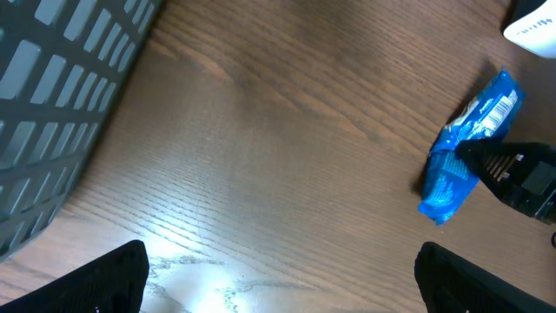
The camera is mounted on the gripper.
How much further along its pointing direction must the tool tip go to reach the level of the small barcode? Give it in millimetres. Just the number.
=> 222
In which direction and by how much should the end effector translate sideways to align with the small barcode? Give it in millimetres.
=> 234 to the right
